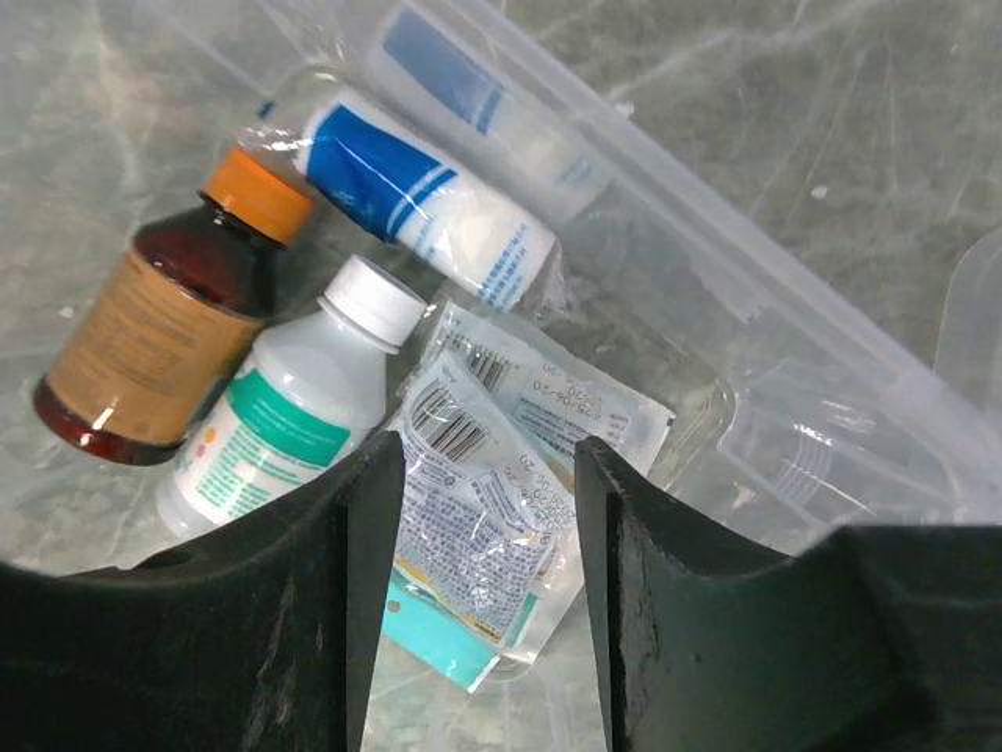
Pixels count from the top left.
the brown bottle overall length (cm): 9.8
estimated depth of the brown bottle (cm): 17.5
